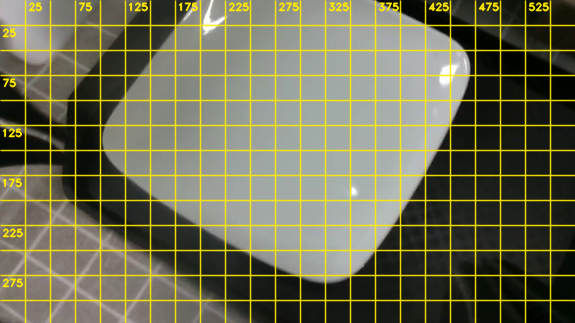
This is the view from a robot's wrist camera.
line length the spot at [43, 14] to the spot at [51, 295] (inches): 8.8
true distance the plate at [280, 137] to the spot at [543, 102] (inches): 8.8
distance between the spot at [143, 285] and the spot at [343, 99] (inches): 8.7
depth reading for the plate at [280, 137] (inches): 15.4
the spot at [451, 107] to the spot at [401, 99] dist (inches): 1.6
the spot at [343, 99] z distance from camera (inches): 15.6
